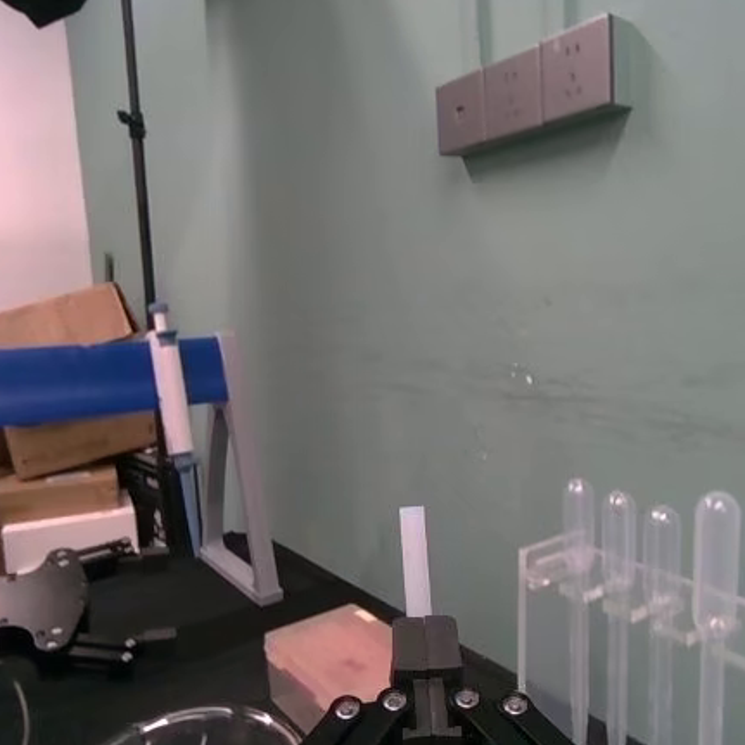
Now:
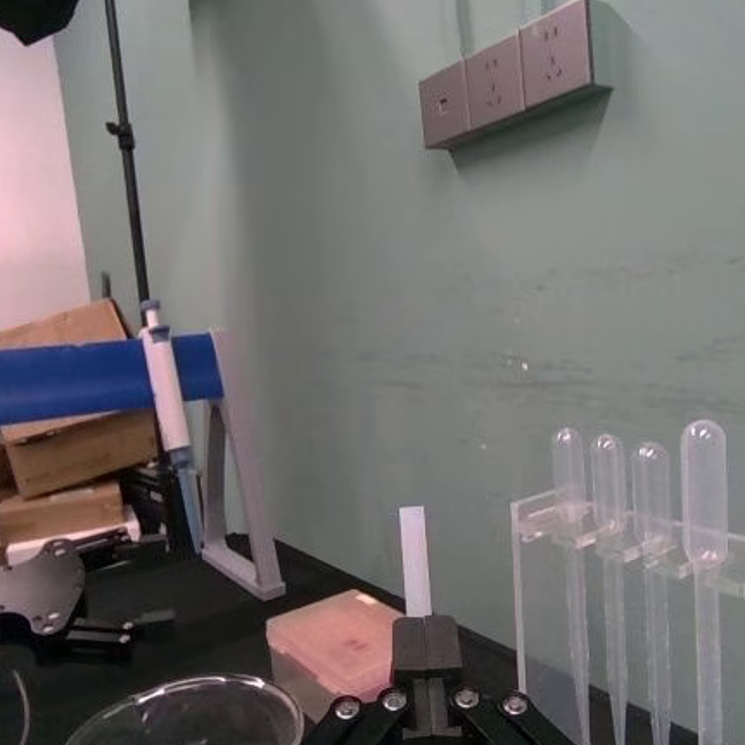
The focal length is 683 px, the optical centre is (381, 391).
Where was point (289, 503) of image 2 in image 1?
[286, 498]
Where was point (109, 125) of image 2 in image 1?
[120, 113]
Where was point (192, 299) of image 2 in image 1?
[196, 288]
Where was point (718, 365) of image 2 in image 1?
[723, 393]
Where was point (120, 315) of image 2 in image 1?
[123, 301]
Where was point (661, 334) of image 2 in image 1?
[667, 358]
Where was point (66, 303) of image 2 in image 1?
[68, 285]
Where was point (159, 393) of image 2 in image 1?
[165, 397]
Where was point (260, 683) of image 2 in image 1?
[265, 718]
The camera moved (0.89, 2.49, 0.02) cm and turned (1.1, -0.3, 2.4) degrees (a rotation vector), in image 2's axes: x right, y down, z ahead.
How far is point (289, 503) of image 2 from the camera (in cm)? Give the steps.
Same point in image 1: (286, 498)
Lens distortion: small
Without the rotation = (286, 498) rotated by (-1.1, 0.3, -2.4) degrees = (294, 515)
Parallax in y = 515 - 503 = 12 px
Pixels from centre = 515 - 391 = 124 px
Depth = (focal length · move down - pixels from centre · move ahead) / parallax = (683 · 2.49 - 124 · 0.02) / 12 = (1700.67 - 2.48) / 12 = 1698.19 / 12 = 141.5 cm
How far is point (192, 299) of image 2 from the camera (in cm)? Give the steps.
Same point in image 1: (196, 288)
Lens distortion: small
Without the rotation = (196, 288) rotated by (-1.1, 0.3, -2.4) degrees = (196, 309)
Parallax in y = 309 - 299 = 10 px
Pixels from centre = 309 - 391 = -82 px
Depth = (focal length · move down - pixels from centre · move ahead) / parallax = (683 · 2.49 - (-82) · 0.02) / 10 = (1700.67 - (-1.64)) / 10 = 1702.31 / 10 = 170.2 cm
